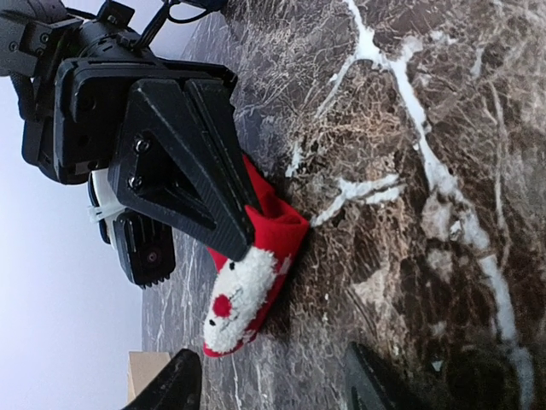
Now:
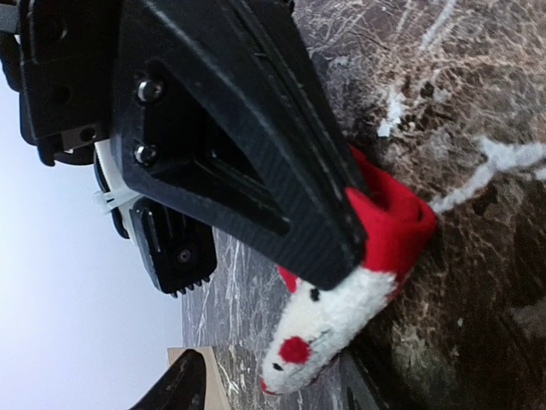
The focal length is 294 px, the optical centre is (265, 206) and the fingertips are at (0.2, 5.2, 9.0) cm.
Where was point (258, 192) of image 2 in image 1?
[202, 208]
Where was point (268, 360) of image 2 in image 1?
[206, 319]
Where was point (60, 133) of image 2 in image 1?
[76, 164]
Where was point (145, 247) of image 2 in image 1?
[124, 247]
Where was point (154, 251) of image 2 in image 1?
[131, 251]
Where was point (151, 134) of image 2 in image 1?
[140, 171]
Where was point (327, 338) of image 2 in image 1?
[240, 295]
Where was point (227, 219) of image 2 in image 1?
[183, 223]
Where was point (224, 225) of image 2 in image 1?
[182, 227]
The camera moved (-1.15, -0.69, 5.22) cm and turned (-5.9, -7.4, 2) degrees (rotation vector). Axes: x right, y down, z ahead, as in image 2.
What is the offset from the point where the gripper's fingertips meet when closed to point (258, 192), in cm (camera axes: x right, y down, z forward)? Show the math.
Same point in image 1: (202, 208)
Lens distortion: too large to triangulate
Depth ≈ 7.6 cm
Right of the camera = (x − centre x) × depth / focal length = (258 − 265) × 7.6 / 294 = -0.2 cm
Down from the camera = (y − centre y) × depth / focal length = (192 − 206) × 7.6 / 294 = -0.4 cm
From the fingertips = (right, down, depth) − fingertips = (-0.2, -0.4, 7.6) − (0.2, 5.2, 9.0) = (-0.4, -5.6, -1.4) cm
Between the fingers? no
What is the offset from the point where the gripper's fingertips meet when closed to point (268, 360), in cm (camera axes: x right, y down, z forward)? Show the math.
Same point in image 1: (206, 319)
Lens distortion: noticeable, but triangulation still works here
Without the rotation = (206, 319) rotated by (5.9, 7.4, -2) degrees = (249, 285)
Shift in y = 285 − 360 = -75 px
Pixels from centre = 285 − 206 = 79 px
Depth = (focal length × move down − pixels from centre × move ahead) / shift = (294 × (-0.69) − 79 × 5.22) / (-75) = (-202.86 − 412.38) / (-75) = -615.24 / (-75) = 8.2 cm
Right of the camera ≈ 0.1 cm
Down from the camera ≈ 4.7 cm
From the fingertips = (right, down, depth) − fingertips = (0.1, 4.7, 8.2) − (0.2, 5.2, 9.0) = (-0.1, -0.5, -0.8) cm
Between the fingers? yes
